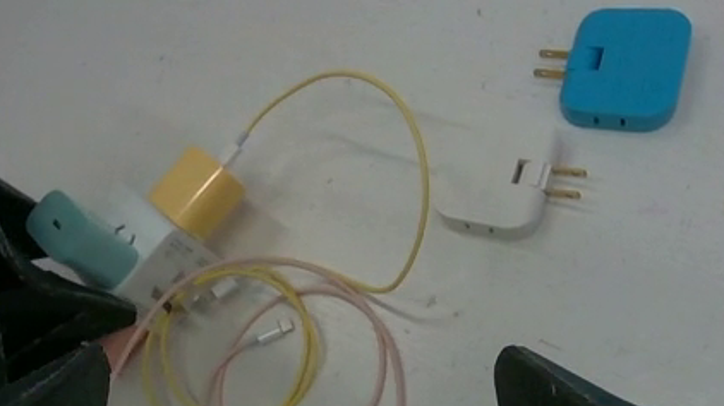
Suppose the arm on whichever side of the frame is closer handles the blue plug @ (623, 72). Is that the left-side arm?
No.
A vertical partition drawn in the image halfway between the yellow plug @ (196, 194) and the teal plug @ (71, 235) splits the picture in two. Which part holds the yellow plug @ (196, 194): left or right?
Right.
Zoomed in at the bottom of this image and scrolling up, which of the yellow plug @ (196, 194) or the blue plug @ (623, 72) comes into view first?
The yellow plug.
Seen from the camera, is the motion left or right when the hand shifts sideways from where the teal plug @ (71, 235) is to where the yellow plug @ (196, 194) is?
Right.
